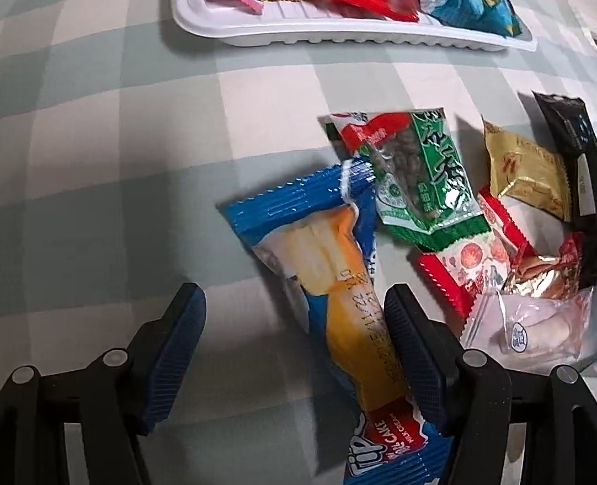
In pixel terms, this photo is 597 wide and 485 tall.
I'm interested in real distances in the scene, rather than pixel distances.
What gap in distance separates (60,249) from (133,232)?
3.9 centimetres

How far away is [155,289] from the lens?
5.39 inches

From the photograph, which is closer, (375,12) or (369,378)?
(369,378)

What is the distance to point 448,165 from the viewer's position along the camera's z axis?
6.45 inches

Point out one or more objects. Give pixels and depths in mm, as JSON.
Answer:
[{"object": "checked cloth", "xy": [57, 126], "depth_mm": 143}, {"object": "blue cake packet", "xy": [338, 291], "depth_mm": 121}, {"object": "white tray", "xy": [349, 40], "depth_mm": 190}]

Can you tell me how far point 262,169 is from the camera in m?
0.158

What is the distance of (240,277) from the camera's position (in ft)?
0.477

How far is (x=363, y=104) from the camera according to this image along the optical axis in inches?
6.93

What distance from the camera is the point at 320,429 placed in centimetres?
13.4

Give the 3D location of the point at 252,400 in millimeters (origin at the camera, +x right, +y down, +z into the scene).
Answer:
(-19, 68, 133)

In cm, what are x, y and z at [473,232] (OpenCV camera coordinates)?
(9.1, -0.4, 16.0)

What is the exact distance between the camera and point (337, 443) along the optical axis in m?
0.134

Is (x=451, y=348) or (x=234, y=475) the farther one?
(x=234, y=475)

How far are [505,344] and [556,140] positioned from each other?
17.8 cm

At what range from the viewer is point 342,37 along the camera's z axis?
0.182 metres

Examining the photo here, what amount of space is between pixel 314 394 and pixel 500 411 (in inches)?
3.68

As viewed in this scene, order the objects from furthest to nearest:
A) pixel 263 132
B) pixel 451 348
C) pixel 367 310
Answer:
pixel 263 132 → pixel 367 310 → pixel 451 348

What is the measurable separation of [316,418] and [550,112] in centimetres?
27.1
